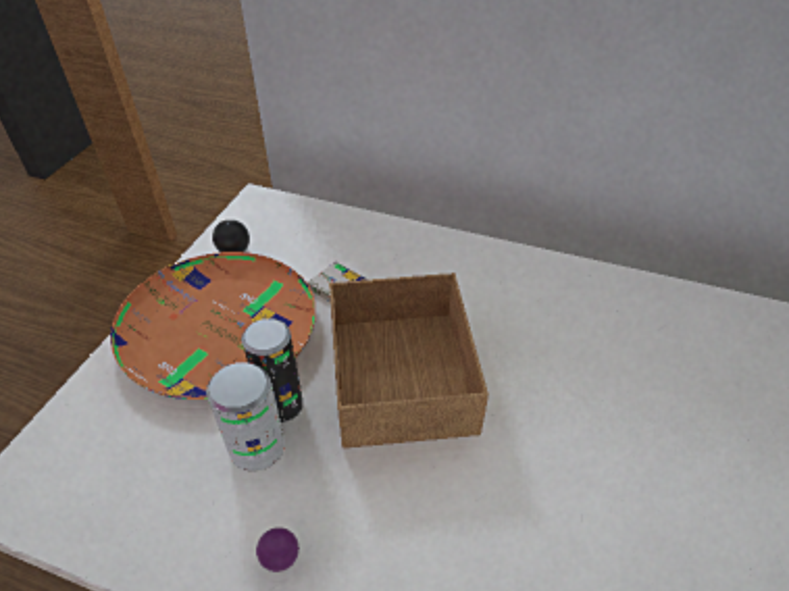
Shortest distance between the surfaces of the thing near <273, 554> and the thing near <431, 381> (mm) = 122 mm
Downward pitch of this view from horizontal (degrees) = 44 deg
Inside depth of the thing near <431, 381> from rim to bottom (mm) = 76 mm
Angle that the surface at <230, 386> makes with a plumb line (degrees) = 90 deg
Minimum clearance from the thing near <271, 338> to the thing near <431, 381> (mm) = 44 mm
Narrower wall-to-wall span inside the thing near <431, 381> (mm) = 158 mm
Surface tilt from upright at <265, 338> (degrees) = 89 deg
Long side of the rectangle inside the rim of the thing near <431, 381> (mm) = 195 mm
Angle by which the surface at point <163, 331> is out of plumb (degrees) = 90 deg
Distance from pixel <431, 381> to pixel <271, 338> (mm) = 226 mm
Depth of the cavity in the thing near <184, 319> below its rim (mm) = 23 mm
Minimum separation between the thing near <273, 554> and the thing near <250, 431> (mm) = 85 mm
